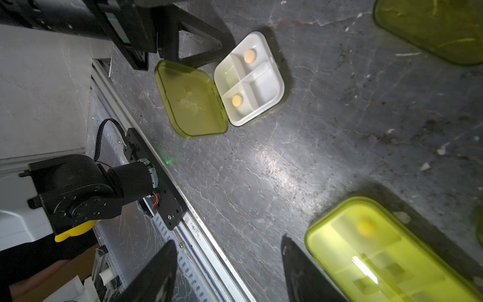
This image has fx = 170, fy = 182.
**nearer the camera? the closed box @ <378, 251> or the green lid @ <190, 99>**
The closed box

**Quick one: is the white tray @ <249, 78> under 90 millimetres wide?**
Yes

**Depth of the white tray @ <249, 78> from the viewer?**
16.6 centimetres

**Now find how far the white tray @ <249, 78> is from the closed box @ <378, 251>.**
17.0 centimetres

